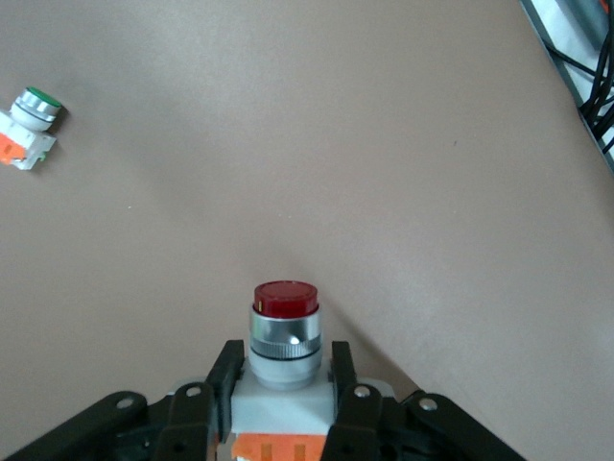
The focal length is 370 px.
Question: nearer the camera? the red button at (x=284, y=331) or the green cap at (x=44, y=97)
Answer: the red button

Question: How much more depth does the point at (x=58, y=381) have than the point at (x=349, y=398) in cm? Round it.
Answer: 25 cm

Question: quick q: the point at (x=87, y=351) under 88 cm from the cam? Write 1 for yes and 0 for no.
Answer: 1

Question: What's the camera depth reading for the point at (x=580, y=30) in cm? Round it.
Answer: 35 cm

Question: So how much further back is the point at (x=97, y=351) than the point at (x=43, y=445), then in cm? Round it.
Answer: 27 cm

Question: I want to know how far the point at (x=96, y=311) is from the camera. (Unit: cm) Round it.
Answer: 36 cm

